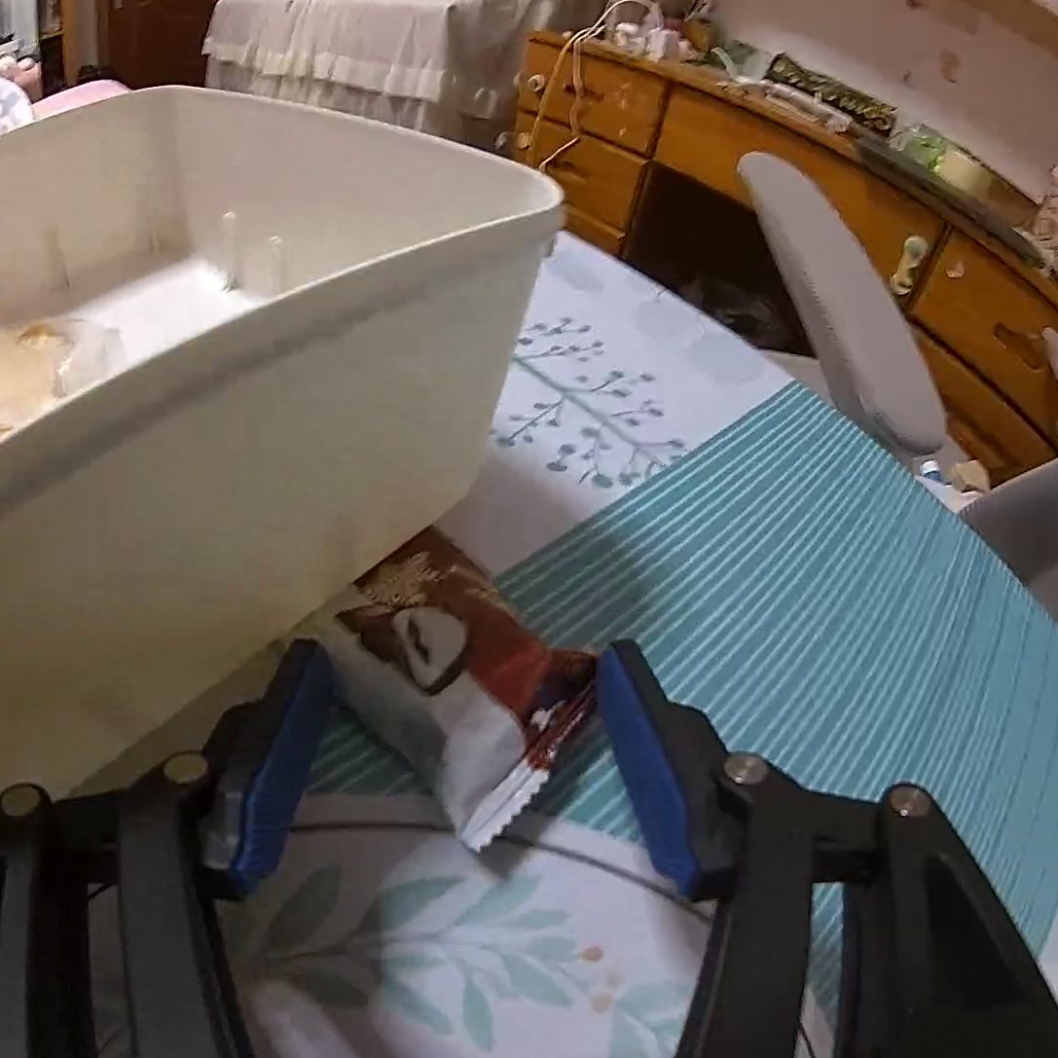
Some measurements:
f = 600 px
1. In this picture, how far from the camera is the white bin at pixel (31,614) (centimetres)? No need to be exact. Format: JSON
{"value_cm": 6}
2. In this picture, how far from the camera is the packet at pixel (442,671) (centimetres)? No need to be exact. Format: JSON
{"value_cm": 12}
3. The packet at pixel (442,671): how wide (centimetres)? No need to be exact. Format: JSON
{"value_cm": 4}
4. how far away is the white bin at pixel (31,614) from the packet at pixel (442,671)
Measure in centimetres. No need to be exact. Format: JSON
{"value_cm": 8}
